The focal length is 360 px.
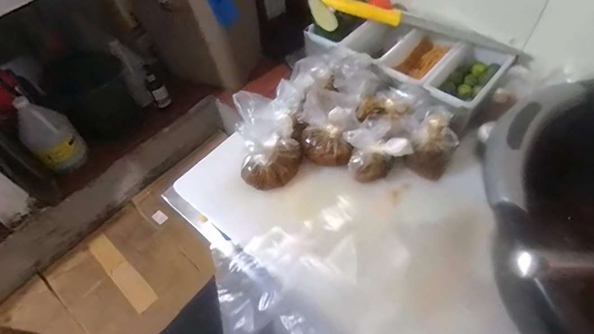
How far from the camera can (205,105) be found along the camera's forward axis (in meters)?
1.49

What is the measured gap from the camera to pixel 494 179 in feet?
1.05

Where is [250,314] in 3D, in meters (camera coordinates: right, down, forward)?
(-0.052, 0.165, 0.407)

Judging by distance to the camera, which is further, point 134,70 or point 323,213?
point 134,70

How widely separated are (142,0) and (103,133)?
21.93 inches

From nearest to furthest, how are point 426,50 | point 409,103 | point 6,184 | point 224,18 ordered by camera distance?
point 409,103 → point 426,50 → point 6,184 → point 224,18

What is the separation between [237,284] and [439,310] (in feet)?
0.77

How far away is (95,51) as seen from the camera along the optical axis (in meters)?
1.28

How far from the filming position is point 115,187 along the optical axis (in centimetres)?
139.2

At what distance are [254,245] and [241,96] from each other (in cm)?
21.8

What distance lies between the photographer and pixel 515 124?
34.1 centimetres

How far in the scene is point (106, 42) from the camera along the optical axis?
128.8 cm

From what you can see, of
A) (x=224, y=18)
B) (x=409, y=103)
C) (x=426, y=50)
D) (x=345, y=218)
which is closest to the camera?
(x=345, y=218)

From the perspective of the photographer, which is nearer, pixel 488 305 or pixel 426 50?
pixel 488 305

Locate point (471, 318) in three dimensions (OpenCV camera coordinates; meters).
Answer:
(0.192, 0.166, 0.400)

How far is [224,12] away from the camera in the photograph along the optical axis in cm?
141.5

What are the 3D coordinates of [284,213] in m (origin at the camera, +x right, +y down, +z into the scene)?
(-0.017, 0.066, 0.518)

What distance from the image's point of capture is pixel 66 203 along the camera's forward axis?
1299 mm

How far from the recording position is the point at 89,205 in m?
1.34

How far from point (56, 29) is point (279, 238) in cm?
106.1

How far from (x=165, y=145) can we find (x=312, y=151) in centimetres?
111.2

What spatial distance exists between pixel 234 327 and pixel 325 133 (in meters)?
0.27

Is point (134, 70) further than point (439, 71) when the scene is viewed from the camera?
Yes
